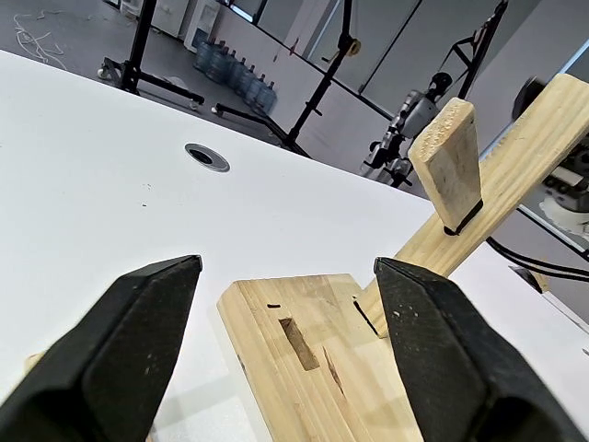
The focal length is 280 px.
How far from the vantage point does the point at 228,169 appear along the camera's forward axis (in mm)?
367

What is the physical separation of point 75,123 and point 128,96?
13.1 centimetres

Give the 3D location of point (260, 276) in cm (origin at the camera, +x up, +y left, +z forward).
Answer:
(-3.1, 3.0, 24.5)

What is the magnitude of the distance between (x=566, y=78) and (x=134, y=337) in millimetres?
275

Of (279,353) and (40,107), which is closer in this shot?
(279,353)

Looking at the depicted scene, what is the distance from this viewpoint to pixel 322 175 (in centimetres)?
59.8

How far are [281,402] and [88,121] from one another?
12.29 inches

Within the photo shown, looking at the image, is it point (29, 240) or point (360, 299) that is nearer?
point (29, 240)

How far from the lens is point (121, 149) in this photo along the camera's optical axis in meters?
0.27

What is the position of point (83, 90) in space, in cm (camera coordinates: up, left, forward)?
(17.1, 23.9, 31.6)

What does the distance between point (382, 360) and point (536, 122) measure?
0.634ft

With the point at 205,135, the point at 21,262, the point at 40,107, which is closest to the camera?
the point at 21,262

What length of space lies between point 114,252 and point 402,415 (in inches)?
8.22

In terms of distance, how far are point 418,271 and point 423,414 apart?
0.04 metres

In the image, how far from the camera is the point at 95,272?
0.544ft

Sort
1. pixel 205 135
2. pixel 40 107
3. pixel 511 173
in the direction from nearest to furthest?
pixel 511 173 → pixel 40 107 → pixel 205 135

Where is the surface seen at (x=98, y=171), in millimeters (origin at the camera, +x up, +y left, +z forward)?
(58, 162, 232)

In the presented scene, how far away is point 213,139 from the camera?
415 millimetres

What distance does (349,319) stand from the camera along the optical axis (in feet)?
0.71

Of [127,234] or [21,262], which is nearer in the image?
[21,262]

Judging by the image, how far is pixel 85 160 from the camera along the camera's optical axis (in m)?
0.23

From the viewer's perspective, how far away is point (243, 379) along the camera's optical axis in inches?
6.51

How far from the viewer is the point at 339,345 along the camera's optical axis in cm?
19.0
